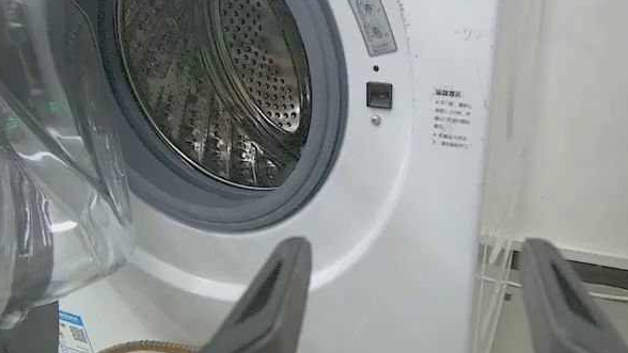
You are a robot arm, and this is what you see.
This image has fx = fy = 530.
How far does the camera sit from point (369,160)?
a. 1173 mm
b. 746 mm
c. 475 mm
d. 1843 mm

c

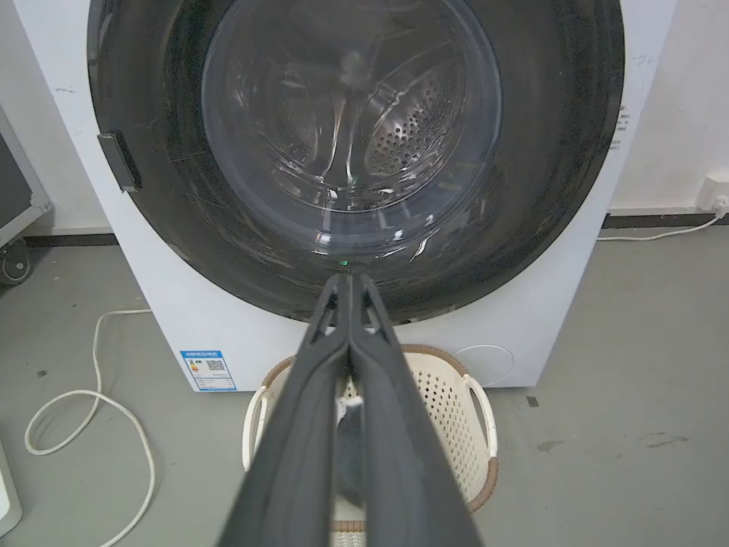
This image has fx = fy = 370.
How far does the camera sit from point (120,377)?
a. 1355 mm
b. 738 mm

b

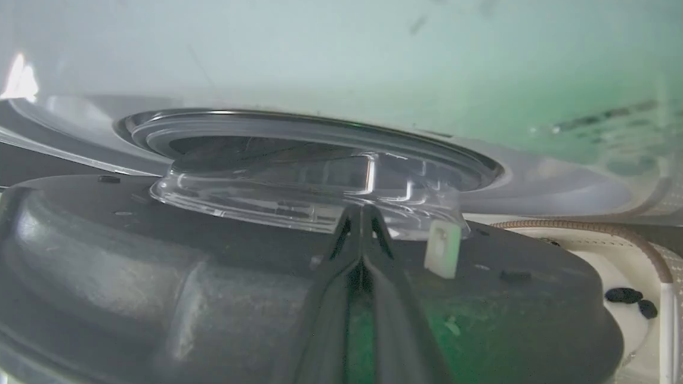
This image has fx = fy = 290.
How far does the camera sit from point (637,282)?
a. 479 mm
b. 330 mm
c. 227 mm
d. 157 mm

b

